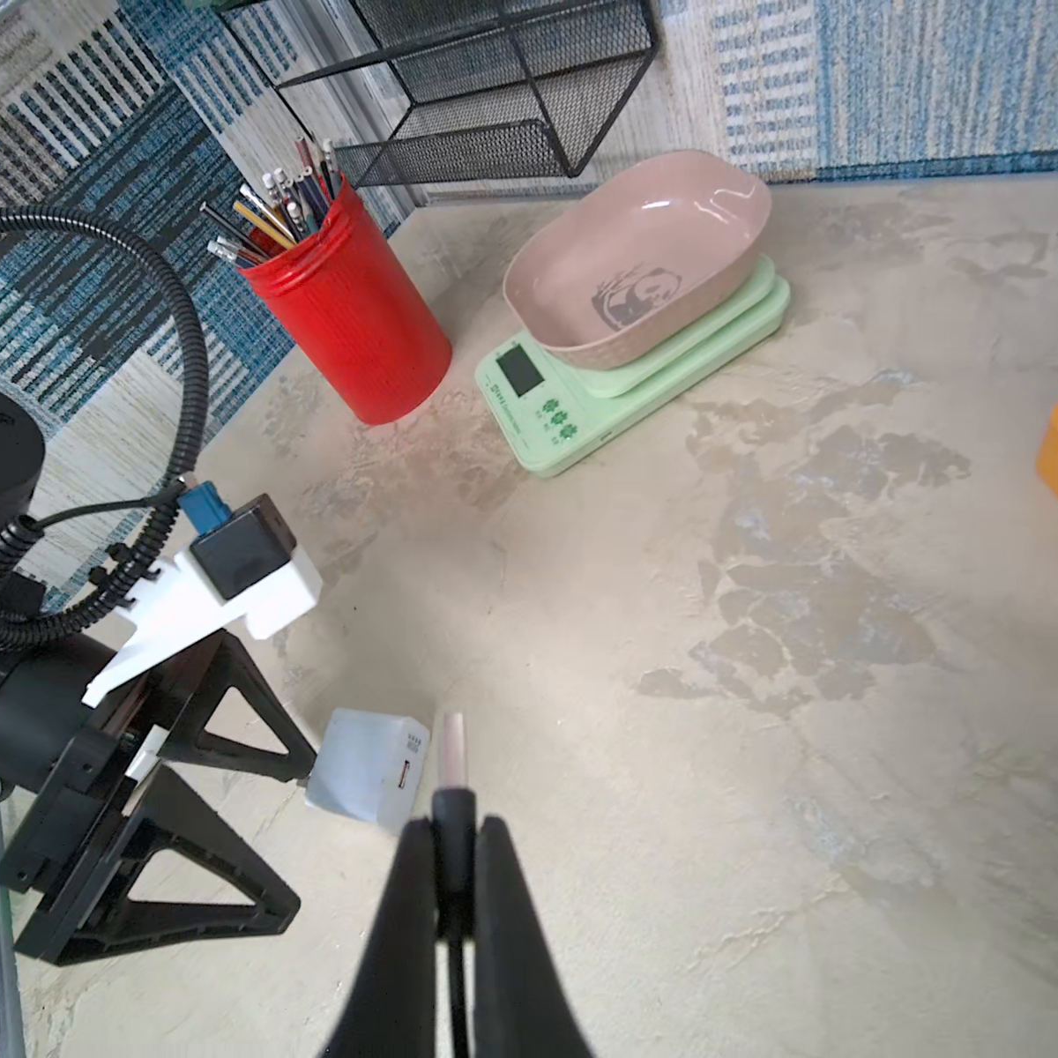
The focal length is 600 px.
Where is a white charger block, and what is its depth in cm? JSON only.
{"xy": [368, 769], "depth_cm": 31.4}
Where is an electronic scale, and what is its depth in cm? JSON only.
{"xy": [597, 403], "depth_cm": 37.4}
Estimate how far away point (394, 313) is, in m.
0.47
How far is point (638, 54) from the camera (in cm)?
45.6
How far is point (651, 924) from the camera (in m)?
0.23
